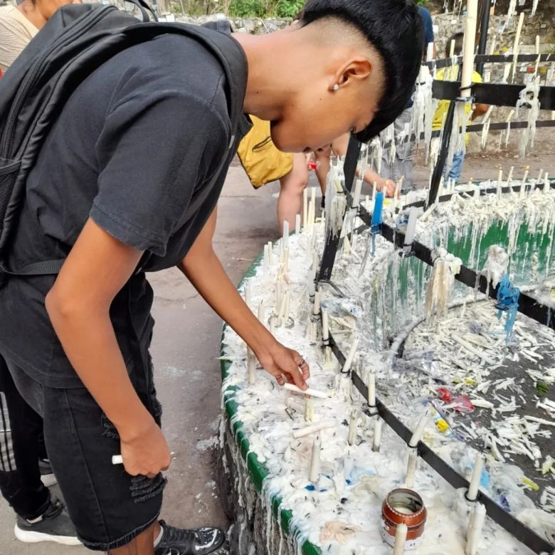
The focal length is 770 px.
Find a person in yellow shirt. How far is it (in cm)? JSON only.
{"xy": [445, 104], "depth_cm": 430.9}
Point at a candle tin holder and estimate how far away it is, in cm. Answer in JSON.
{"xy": [403, 514], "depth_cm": 156.4}
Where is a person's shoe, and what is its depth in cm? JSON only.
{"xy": [48, 526], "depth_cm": 221.5}
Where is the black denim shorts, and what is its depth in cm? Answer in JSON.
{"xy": [92, 465], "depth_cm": 161.4}
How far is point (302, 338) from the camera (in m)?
2.286
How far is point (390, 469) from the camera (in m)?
1.800
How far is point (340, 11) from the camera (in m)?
1.477
